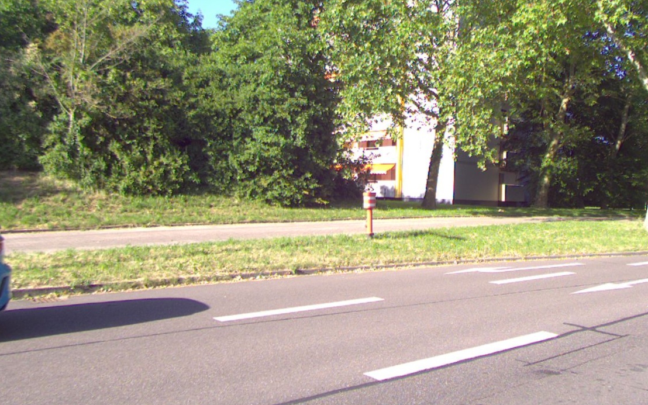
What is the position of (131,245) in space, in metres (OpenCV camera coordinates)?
(-4.01, 0.87, 12.14)

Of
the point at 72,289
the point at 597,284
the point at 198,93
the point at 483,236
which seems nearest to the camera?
the point at 72,289

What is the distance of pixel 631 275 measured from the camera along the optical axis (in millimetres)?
12180

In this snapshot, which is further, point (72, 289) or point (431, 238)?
point (431, 238)

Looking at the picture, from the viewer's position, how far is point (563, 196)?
38.2 metres

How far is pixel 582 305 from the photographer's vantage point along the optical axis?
867 cm

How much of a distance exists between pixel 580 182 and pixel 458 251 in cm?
2636

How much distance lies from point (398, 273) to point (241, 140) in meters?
11.8

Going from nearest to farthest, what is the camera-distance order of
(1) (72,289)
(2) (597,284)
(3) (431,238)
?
1. (1) (72,289)
2. (2) (597,284)
3. (3) (431,238)

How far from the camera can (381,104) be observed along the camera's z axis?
2112cm

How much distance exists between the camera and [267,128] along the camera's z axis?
22.1 m

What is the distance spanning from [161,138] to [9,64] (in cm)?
521

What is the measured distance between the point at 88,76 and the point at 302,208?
27.6 ft

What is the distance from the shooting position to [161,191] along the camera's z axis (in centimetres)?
2025

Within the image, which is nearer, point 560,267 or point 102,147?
point 560,267

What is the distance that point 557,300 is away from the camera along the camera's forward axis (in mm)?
9234

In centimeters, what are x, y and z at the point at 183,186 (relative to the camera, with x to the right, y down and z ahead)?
(-506, -54, 2095)

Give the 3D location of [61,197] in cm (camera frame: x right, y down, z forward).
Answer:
(-796, -14, 1777)

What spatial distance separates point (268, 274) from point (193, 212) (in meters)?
8.35

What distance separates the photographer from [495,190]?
48.6m

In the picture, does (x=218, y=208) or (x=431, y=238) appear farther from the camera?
(x=218, y=208)

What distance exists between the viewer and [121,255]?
37.7 feet

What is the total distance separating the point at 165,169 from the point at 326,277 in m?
11.2
